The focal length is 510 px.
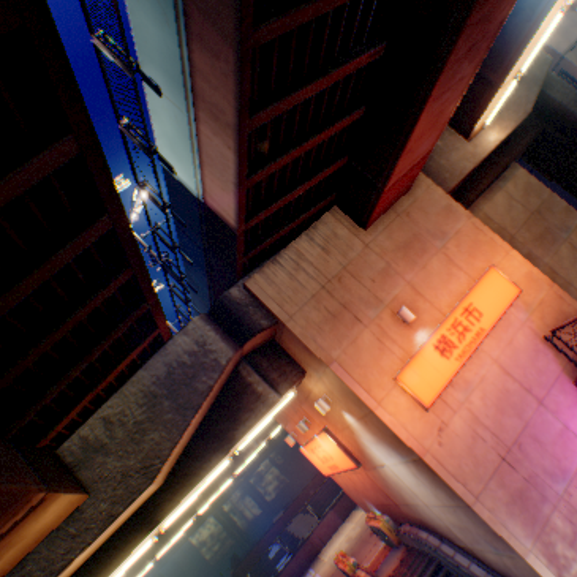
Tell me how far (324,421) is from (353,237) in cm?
648

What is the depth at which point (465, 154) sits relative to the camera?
15.9m

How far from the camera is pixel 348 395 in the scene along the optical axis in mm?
13035

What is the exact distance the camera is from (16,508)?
854cm

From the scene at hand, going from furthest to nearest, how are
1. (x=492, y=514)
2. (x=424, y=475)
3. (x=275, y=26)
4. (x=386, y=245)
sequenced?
(x=386, y=245) > (x=424, y=475) > (x=492, y=514) > (x=275, y=26)

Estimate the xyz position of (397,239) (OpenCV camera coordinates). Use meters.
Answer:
(3.13, -1.43, 14.08)

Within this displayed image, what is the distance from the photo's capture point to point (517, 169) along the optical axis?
19.1 meters

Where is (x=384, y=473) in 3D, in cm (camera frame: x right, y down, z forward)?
(298, 552, 1567)

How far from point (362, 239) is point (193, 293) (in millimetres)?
7609

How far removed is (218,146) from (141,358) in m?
6.82

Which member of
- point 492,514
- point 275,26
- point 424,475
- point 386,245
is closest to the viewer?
point 275,26

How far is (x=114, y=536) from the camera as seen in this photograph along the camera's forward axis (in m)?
12.6

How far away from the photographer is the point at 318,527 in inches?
1164

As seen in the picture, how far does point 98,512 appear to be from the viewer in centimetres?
1144

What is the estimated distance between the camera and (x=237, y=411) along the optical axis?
45.3 feet

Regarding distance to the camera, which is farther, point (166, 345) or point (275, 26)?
point (166, 345)

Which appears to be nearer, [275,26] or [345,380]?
[275,26]

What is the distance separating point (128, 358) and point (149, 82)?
596 centimetres

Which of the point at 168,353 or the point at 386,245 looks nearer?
the point at 168,353

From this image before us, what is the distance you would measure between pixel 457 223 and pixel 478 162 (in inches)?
114

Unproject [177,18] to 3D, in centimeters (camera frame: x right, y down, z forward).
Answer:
(-156, -386, 702)

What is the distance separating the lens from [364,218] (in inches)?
537

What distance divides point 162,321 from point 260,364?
352 cm
